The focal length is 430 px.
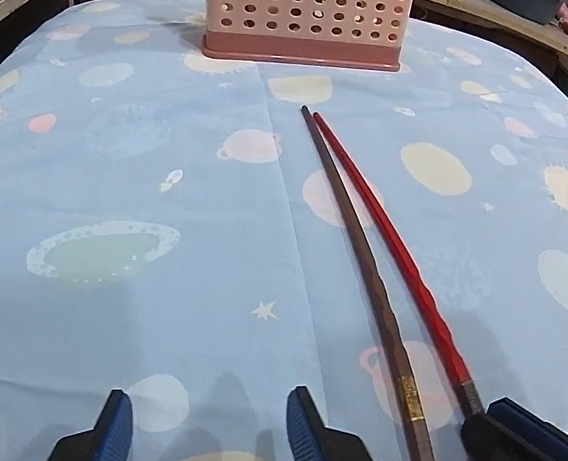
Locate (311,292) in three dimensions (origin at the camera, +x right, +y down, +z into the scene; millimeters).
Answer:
(12, 28, 190)

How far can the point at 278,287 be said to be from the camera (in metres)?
0.190

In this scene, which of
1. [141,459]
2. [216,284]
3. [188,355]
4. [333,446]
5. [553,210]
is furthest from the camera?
[553,210]

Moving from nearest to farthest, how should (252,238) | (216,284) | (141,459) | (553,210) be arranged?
(141,459) → (216,284) → (252,238) → (553,210)

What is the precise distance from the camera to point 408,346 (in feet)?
0.583

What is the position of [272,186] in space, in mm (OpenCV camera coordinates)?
(-6, -24, 235)

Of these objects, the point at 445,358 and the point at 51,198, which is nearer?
the point at 445,358

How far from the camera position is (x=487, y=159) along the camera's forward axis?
297mm

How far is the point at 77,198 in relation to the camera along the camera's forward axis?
8.29 inches

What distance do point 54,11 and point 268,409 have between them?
2.061 ft

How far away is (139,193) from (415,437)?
0.587ft

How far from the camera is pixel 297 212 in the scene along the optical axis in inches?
8.83

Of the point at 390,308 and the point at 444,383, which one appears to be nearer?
the point at 444,383

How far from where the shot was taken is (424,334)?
0.184 m

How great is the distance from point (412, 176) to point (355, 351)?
13.5 cm

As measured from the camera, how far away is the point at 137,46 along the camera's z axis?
35.5 centimetres

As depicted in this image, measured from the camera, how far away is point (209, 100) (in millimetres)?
291

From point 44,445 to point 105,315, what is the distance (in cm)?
6.2

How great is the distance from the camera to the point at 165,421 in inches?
5.52

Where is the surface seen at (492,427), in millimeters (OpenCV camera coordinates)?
(83, 71, 137)

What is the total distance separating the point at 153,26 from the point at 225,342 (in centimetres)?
35.9

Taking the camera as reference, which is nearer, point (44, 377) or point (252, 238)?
point (44, 377)

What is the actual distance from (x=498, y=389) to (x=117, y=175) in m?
0.226
